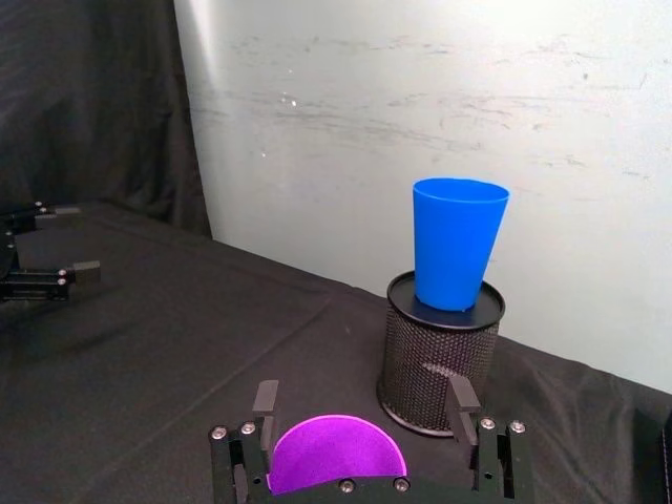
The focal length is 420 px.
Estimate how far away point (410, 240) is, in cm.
78.3
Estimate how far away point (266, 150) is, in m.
0.90
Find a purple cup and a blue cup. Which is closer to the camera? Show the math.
Purple cup: at (336, 454), depth ≈ 21.4 cm
Blue cup: at (455, 242), depth ≈ 26.2 cm
Depths: 21.4 < 26.2
Closer to the camera: purple cup
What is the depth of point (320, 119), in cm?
80.1
